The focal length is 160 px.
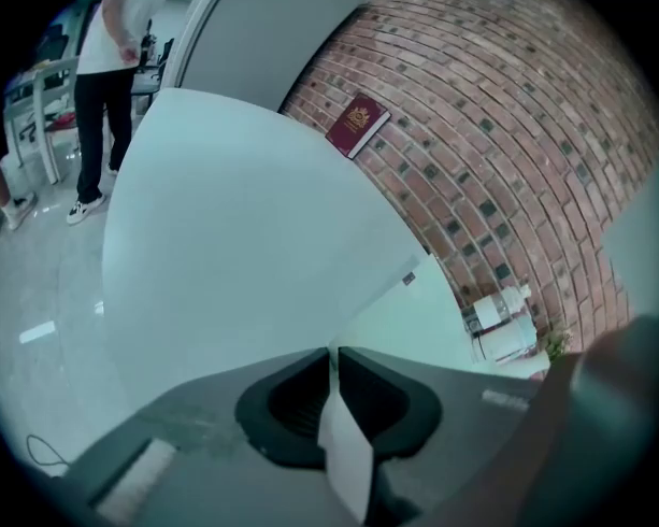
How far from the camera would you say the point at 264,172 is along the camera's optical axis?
21.1 centimetres

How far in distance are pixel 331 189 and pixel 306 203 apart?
0.333ft

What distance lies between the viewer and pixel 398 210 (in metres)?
0.505

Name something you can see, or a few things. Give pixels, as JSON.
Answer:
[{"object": "folder", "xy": [433, 309]}]

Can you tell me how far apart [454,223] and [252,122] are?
0.601 meters

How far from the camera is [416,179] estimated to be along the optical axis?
0.443 meters

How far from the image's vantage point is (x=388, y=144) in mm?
463

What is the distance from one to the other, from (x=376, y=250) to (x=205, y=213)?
251 mm

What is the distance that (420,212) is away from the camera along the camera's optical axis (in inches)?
18.17

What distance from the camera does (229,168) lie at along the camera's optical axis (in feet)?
0.572

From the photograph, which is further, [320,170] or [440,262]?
[440,262]

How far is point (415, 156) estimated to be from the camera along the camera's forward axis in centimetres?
42.4

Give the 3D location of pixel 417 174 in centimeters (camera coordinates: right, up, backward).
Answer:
(27.7, 28.1, -43.7)

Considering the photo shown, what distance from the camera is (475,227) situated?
1.210 ft

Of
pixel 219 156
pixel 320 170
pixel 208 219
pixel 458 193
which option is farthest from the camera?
pixel 458 193

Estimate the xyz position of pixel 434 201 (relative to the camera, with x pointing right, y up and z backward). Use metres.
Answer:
(0.321, 0.190, -0.427)

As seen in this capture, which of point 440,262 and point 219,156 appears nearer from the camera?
point 219,156

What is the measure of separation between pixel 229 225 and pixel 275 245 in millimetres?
49
